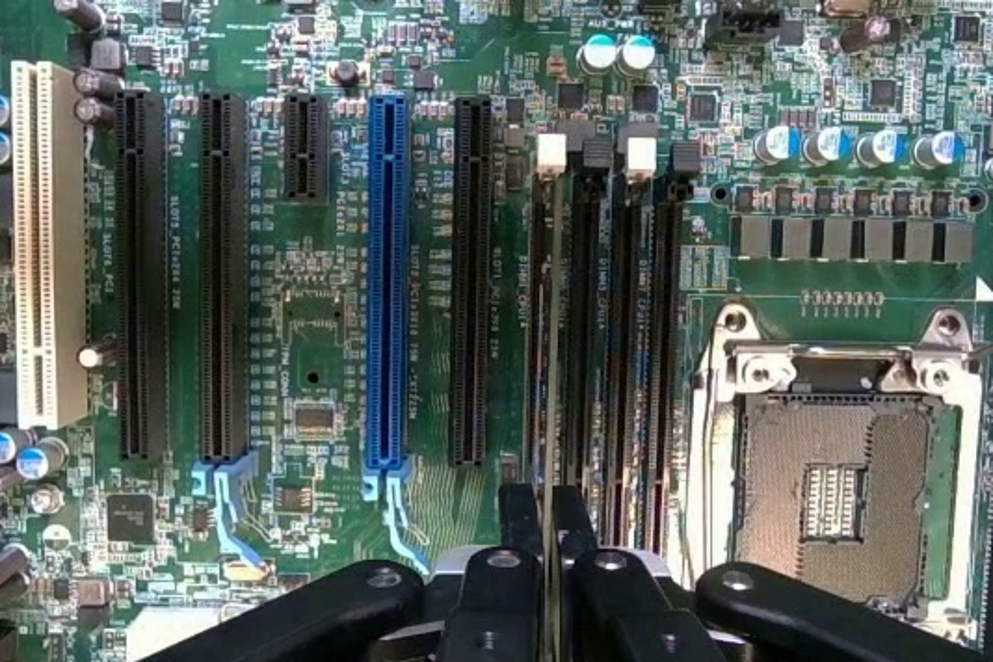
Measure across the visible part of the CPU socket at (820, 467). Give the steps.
Real size: about 7.8 cm
Endpoints: (685, 461), (976, 474)
Apparent size = sqrt((976 - 685)^2 + (474 - 461)^2) = 291 px
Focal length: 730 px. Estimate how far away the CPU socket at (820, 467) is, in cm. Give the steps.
Depth = focal length * real size / apparent size = 730 * 7.8 / 291 = 19.6 cm
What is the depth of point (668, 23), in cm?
18.3
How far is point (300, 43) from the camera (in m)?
0.18
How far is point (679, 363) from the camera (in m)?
0.19
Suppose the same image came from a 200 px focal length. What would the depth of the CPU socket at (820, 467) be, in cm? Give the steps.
Depth = focal length * real size / apparent size = 200 * 7.8 / 291 = 5.4 cm
